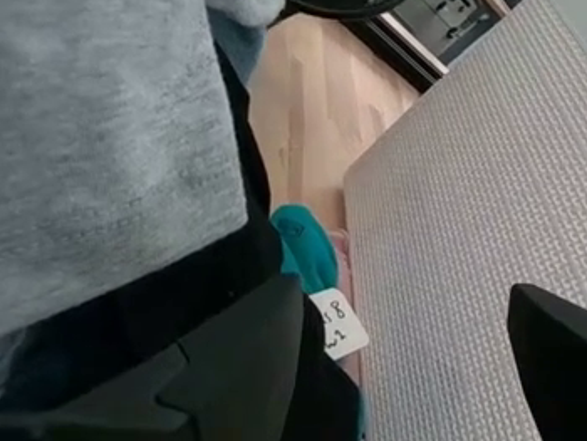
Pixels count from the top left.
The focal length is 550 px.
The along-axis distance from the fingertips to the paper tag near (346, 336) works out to 13.7 centimeters.
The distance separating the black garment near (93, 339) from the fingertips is 6.4 centimeters.
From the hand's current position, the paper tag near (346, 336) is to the left.
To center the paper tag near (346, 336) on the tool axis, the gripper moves 1.1 centimeters to the left and 9.2 centimeters down.
